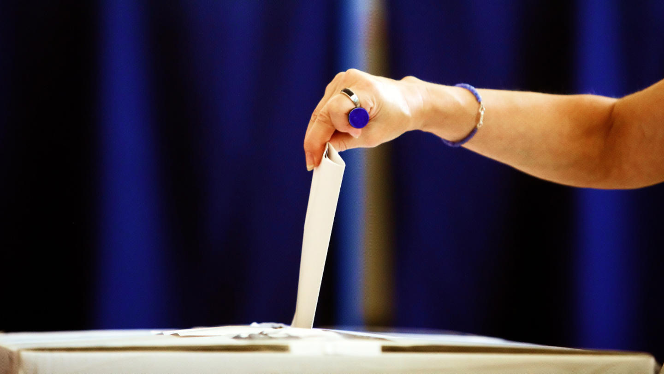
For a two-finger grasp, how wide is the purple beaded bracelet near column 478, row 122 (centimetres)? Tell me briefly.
Approximately 6.9 cm.
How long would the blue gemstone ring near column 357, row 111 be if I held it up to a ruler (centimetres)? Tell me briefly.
4.2 cm end to end.
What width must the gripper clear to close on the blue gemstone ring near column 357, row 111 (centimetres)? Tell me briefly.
About 1.9 cm.
